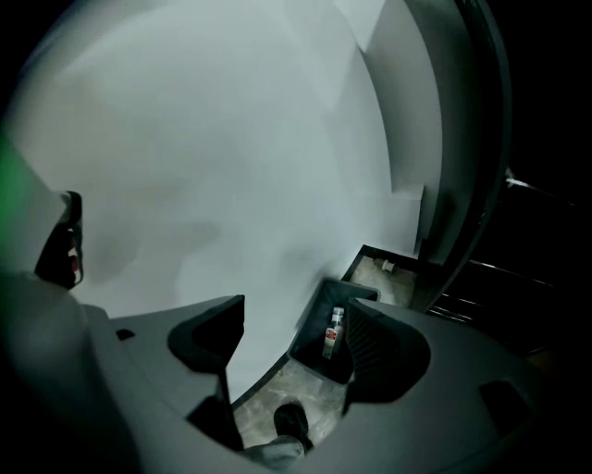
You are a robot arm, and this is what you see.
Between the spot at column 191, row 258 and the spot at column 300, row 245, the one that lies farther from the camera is the spot at column 300, row 245.
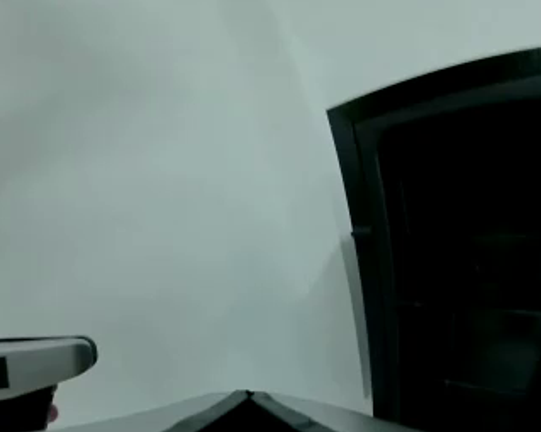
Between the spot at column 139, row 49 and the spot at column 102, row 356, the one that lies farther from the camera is the spot at column 139, row 49.
